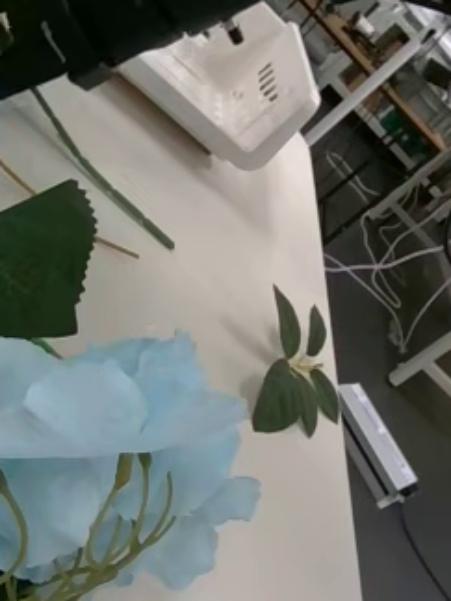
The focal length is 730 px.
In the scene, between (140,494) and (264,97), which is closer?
(140,494)

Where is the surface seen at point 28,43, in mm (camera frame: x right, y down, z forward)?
(-119, -156, 435)

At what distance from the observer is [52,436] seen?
0.512 feet

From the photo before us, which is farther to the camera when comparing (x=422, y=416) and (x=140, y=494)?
(x=422, y=416)

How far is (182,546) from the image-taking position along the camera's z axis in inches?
10.26

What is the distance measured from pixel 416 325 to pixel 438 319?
0.354 meters

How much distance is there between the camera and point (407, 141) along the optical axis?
197.78 inches

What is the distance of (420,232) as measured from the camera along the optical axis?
4321 mm

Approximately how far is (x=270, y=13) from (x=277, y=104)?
0.190m

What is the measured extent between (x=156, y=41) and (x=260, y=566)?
0.318 m

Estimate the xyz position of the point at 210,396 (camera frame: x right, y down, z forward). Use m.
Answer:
(-0.004, 0.024, 0.184)

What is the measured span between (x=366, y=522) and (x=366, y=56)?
1.821m

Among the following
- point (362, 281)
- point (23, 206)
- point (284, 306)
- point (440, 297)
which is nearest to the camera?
point (23, 206)

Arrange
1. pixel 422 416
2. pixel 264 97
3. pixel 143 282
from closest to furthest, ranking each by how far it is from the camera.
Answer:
pixel 143 282, pixel 264 97, pixel 422 416

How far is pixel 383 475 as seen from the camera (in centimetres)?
221.1

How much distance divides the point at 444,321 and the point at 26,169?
11.573 feet

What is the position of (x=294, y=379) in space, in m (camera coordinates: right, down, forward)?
(0.051, 0.058, 0.543)

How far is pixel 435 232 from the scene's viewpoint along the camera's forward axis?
15.110 feet

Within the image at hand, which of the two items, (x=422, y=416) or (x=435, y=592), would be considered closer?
(x=435, y=592)

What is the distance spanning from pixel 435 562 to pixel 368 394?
635 mm

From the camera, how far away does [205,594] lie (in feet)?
1.168

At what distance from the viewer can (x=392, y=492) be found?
2.201m

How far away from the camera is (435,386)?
127.70 inches
